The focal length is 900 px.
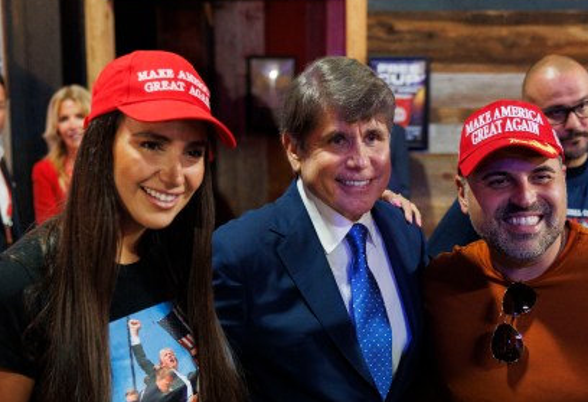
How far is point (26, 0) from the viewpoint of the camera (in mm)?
5012

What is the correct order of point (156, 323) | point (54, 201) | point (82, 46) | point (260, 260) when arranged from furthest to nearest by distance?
point (82, 46) → point (54, 201) → point (260, 260) → point (156, 323)

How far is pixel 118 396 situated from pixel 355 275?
63cm

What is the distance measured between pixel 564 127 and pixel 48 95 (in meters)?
3.35

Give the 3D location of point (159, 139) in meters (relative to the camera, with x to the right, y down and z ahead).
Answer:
(-0.22, -0.10, 1.49)

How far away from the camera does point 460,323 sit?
1771mm

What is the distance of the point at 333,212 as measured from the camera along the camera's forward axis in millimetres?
1914

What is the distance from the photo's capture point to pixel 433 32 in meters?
5.04

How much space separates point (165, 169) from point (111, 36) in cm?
412

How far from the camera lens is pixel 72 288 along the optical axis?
141 cm

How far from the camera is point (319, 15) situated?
22.5 feet

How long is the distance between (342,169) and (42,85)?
11.8 feet

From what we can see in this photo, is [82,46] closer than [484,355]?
No

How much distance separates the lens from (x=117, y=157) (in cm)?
147

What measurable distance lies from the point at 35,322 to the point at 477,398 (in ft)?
2.72

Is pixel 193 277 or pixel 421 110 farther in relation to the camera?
pixel 421 110

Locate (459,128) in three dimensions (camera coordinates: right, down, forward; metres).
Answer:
(0.95, -0.42, 5.13)

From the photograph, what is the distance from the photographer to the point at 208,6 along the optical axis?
7110mm

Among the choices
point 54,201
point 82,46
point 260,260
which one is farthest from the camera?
point 82,46

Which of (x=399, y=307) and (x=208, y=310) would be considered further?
(x=399, y=307)

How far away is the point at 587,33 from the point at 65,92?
2818 millimetres

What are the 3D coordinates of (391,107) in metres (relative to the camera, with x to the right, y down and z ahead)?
(0.21, -0.20, 1.89)

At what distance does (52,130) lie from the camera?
4635 mm
